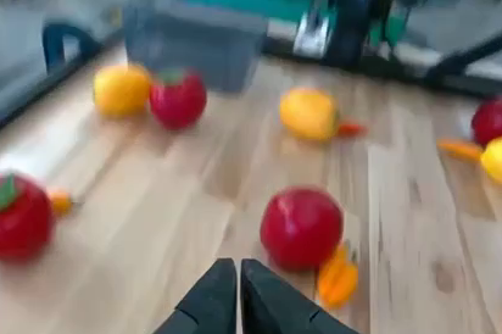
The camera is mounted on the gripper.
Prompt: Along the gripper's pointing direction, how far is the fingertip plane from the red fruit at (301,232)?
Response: That'd be 18.5 cm.

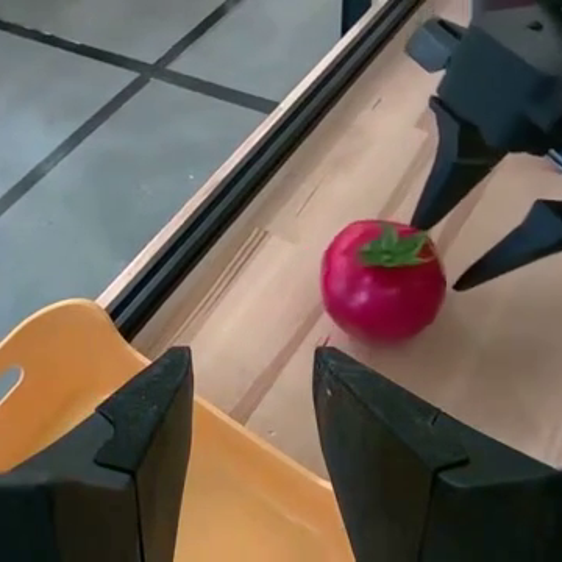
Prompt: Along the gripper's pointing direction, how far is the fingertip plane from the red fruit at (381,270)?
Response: That'd be 15.0 cm.

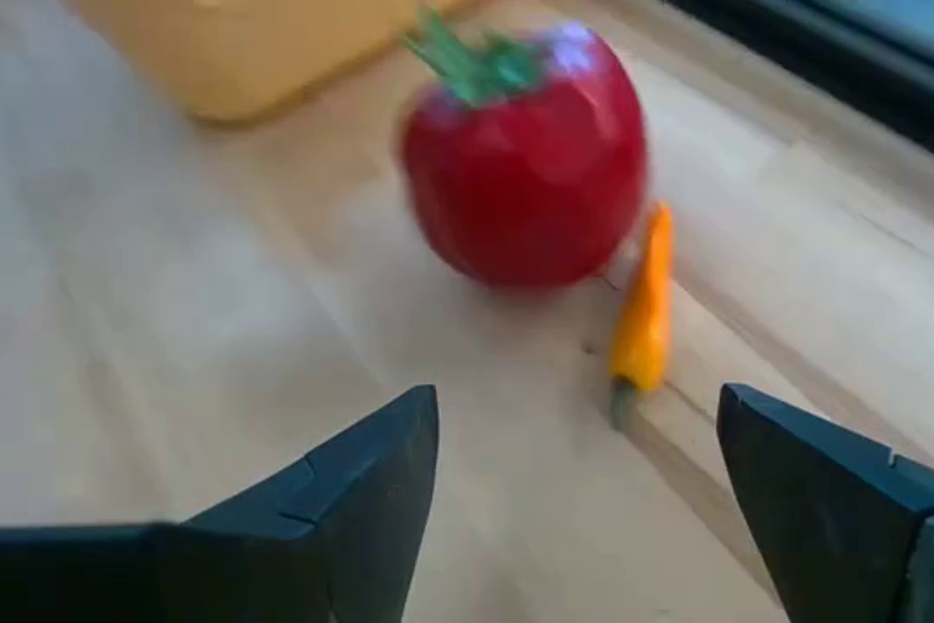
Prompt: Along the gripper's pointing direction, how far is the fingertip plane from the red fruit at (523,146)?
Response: That'd be 3.1 cm.

